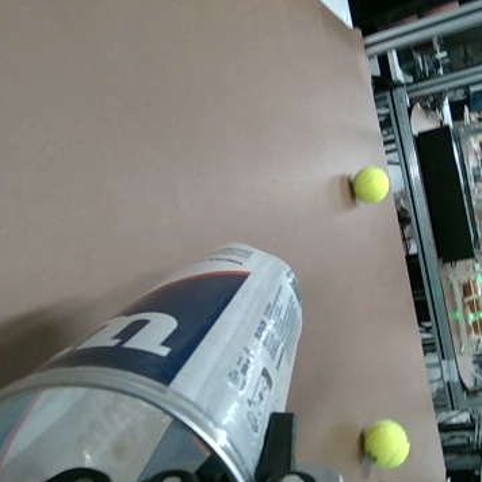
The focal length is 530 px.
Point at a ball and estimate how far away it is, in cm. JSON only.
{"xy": [386, 440], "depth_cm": 75.6}
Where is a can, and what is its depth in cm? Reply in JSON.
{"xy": [180, 379], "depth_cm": 12.7}
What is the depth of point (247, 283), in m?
0.212
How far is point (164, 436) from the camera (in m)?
0.198
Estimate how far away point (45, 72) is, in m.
0.328
